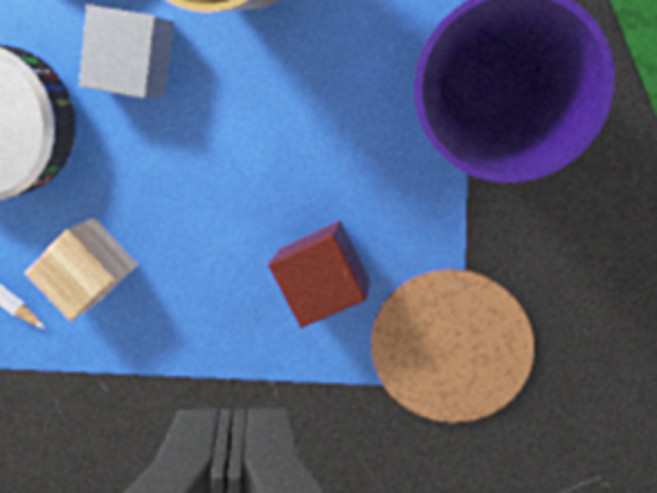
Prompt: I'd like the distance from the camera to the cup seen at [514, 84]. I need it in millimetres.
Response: About 370 millimeters from the camera.

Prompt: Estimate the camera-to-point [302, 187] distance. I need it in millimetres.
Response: Around 398 millimeters.

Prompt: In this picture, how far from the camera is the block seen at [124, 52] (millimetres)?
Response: 361 millimeters.

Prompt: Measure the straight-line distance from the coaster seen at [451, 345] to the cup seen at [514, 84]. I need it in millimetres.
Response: roughly 144 millimeters

